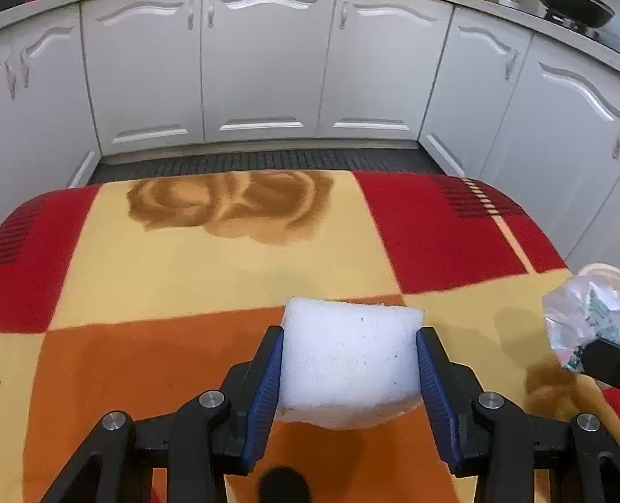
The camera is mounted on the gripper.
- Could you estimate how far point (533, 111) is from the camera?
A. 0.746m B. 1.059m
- A
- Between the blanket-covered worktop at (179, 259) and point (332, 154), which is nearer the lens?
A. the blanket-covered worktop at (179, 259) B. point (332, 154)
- A
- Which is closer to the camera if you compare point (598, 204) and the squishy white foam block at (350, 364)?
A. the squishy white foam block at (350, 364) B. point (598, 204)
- A
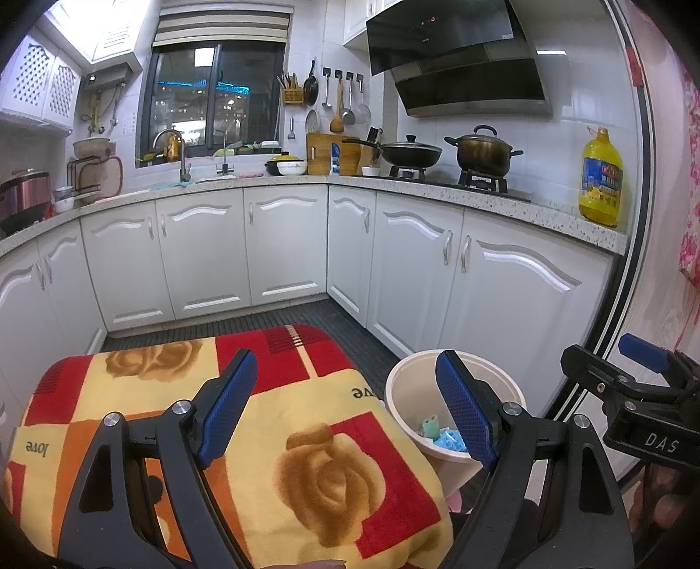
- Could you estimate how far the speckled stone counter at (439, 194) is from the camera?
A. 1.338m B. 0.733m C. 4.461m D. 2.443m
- B
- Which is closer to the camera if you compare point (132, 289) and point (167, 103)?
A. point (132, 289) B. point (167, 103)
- A
